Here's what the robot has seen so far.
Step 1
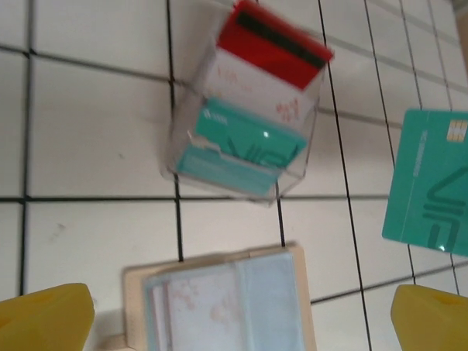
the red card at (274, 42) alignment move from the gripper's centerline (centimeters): right by 2.5, up by 6.8
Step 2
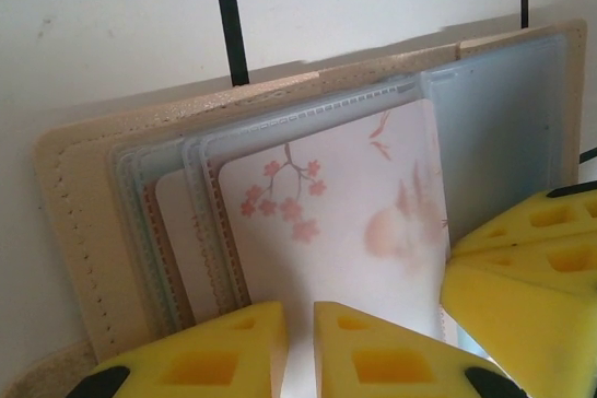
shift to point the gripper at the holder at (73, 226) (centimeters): left by 3.9, up by 2.9
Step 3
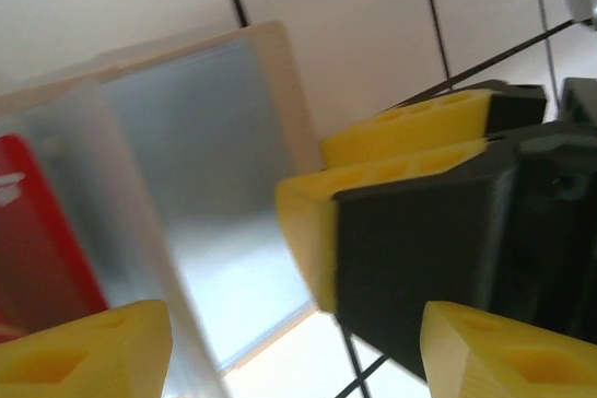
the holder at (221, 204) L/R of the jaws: left
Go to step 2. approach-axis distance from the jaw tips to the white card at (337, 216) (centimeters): 1.1
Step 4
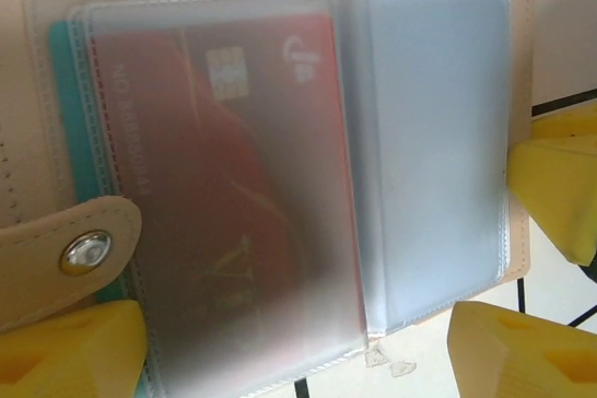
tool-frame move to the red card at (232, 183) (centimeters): left by 1.4, up by 2.6, forward by 1.5
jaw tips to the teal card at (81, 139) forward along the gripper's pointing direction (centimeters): 0.8
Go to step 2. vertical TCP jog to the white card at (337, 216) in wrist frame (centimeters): up by 2.0
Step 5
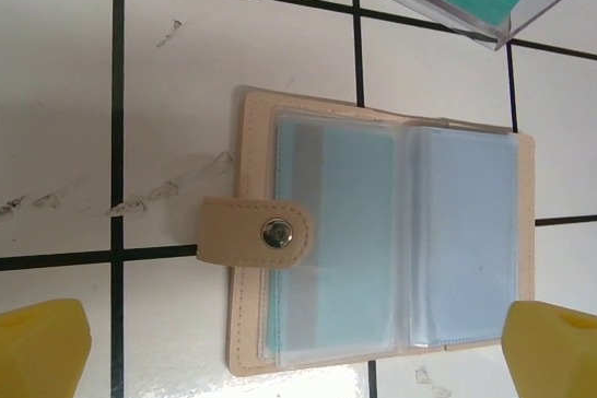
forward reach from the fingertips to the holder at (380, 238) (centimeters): 7.7
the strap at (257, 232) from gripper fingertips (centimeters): 4.6
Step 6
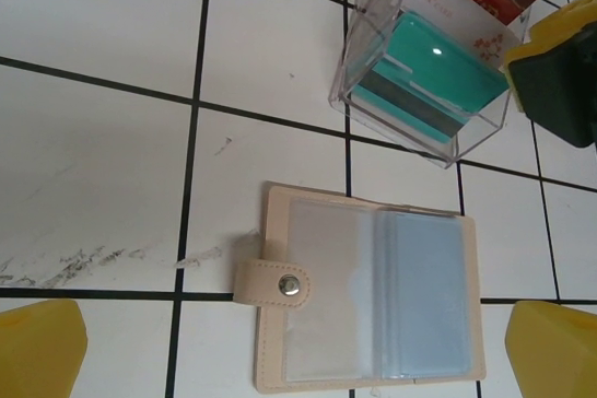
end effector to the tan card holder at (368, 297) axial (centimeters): 11.7
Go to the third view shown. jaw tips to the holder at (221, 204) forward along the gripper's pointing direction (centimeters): 4.7
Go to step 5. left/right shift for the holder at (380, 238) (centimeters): right by 3.5
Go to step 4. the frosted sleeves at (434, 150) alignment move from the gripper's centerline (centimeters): right by 4.1, up by 1.9
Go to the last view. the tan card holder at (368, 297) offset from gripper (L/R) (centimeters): right by 4.3
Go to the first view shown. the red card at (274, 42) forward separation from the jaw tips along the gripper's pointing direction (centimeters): 18.8
